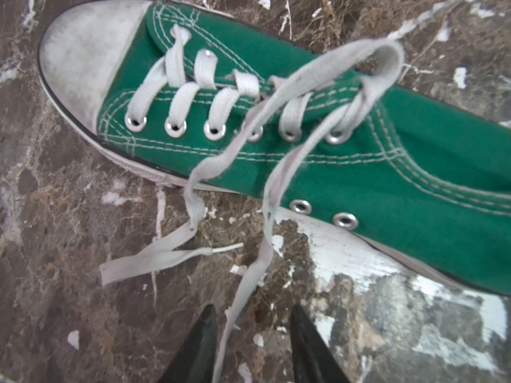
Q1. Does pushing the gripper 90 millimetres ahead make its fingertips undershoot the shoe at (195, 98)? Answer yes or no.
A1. no

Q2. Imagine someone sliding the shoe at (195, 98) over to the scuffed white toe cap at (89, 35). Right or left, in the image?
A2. left

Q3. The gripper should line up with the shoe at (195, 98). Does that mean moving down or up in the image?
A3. up

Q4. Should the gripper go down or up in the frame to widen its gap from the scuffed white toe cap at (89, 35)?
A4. down

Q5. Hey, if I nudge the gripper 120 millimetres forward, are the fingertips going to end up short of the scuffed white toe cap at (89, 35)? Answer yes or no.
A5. no

